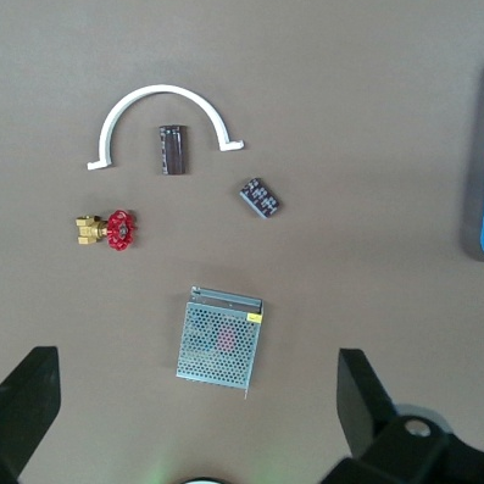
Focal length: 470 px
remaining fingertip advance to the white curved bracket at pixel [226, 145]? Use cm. ~42.9cm
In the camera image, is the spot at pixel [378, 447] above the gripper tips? no
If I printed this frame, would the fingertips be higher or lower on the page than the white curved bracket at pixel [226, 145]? lower
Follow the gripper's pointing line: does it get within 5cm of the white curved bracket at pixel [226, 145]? no
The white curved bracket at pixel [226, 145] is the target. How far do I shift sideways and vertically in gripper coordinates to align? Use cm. 0.7cm right, 8.8cm up
